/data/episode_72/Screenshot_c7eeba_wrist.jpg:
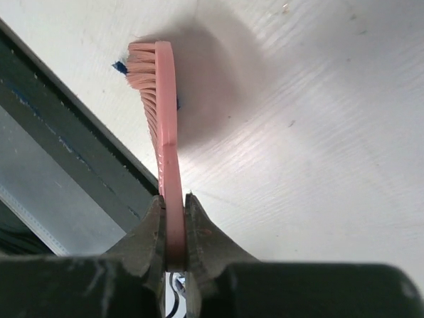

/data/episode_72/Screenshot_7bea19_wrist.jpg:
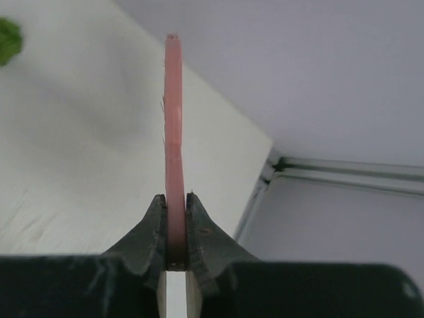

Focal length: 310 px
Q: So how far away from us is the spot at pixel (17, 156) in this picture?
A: Roughly 28 cm
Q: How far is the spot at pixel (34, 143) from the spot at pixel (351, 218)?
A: Roughly 39 cm
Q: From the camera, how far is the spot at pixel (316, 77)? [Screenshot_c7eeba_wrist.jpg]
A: Roughly 19 cm
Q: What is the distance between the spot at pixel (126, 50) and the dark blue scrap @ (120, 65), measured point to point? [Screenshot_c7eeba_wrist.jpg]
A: Roughly 2 cm
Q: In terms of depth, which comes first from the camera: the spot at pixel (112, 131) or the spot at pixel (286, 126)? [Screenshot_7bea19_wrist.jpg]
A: The spot at pixel (112, 131)
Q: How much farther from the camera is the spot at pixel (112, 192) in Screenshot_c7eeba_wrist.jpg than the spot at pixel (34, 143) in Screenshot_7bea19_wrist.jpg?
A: 12 cm
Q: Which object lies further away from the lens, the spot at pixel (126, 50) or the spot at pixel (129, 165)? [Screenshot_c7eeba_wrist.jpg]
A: The spot at pixel (129, 165)
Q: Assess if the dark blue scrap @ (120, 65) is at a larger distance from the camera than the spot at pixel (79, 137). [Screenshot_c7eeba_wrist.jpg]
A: No
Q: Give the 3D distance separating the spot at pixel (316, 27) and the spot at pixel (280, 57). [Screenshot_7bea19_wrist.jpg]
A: Roughly 5 cm
